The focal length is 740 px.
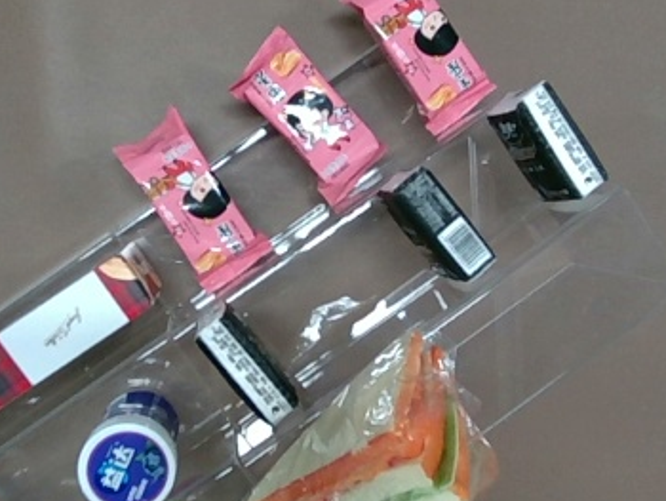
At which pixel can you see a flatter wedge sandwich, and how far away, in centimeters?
(373, 460), 35.3 centimeters

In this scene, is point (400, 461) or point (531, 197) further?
point (531, 197)

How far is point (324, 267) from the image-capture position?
1.914 feet

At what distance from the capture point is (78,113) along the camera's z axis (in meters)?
0.555

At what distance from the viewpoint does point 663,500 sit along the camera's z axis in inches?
25.14

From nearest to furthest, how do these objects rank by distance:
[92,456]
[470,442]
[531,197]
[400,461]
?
[400,461]
[470,442]
[92,456]
[531,197]

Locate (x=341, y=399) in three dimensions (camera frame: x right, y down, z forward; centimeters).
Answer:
(0.4, 8.6, 42.2)

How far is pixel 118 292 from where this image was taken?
456 millimetres

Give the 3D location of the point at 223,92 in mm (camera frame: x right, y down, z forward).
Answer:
(-86, -123, 569)

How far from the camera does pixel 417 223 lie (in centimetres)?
45.2

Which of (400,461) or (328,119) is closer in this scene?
(400,461)

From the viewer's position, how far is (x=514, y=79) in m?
0.603

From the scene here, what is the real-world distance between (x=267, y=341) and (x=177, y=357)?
72mm

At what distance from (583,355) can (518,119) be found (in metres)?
0.240

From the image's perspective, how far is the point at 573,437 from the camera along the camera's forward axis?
2.049ft

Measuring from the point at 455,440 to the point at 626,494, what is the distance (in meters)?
0.347

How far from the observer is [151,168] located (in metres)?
0.500

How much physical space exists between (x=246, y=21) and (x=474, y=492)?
0.391 meters
